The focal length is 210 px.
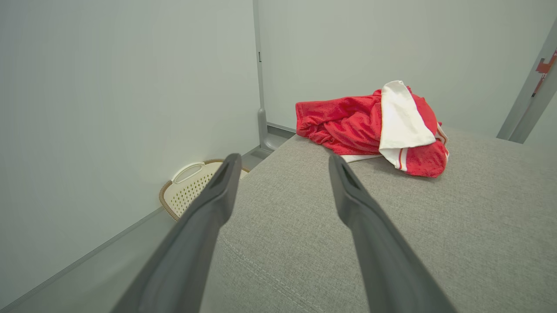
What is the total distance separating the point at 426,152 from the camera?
30.0cm

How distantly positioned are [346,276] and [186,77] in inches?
23.01

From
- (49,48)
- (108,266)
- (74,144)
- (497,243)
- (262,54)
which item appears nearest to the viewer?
(497,243)

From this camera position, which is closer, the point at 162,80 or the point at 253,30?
the point at 162,80

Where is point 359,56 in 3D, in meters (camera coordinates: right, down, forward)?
(0.297, -0.339, 0.764)

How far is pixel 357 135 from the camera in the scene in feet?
1.11

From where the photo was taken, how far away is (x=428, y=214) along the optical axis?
25.6 centimetres

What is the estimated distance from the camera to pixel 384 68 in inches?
29.16

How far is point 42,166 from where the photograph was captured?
397 millimetres

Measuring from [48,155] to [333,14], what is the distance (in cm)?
89.1

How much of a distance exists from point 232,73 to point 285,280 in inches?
24.85

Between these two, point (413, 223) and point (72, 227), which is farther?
point (72, 227)

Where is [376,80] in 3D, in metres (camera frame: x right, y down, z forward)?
(0.361, -0.253, 0.774)

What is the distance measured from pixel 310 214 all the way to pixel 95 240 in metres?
0.58

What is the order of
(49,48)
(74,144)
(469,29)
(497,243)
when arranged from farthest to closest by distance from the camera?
(469,29) → (74,144) → (49,48) → (497,243)

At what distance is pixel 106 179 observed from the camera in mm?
498

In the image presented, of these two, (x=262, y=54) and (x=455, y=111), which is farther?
(x=262, y=54)

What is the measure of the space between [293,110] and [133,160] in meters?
0.69

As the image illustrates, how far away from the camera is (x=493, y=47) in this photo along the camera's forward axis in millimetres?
566

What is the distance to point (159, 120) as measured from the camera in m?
0.56

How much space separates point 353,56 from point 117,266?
3.210 feet

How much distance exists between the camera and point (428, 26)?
2.050 ft

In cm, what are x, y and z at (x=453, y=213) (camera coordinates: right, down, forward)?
(21.7, 7.9, 25.4)
